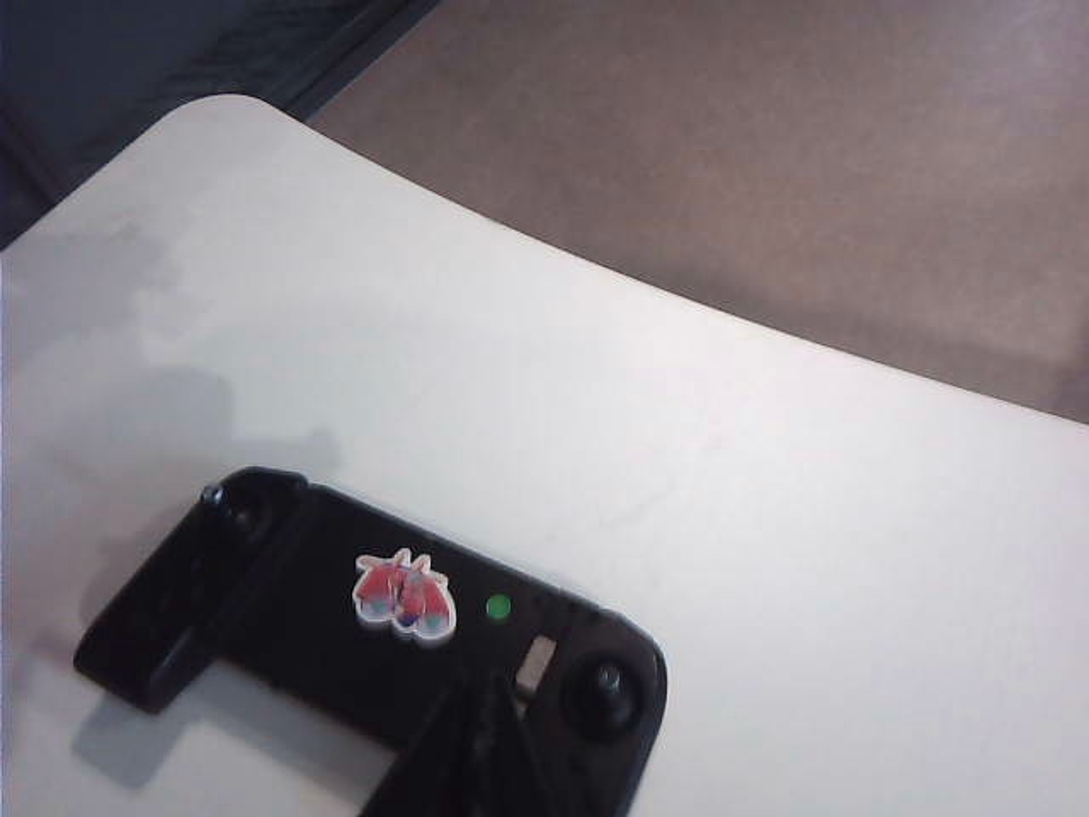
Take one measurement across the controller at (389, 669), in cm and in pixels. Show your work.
Actual size ≈ 21.2 cm
Edge pixels: (146, 563), (639, 779)
Size in the image = √((639 − 146)² + (779 − 563)²) = 538 px
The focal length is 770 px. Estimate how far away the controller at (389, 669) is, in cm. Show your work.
Depth = focal length × actual size / size in the image = 770 × 21.2 / 538 = 30.3 cm
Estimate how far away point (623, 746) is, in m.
0.267
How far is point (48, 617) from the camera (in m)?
0.352
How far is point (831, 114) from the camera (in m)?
1.707
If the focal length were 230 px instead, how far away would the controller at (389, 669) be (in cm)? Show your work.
Depth = focal length × actual size / size in the image = 230 × 21.2 / 538 = 9.1 cm
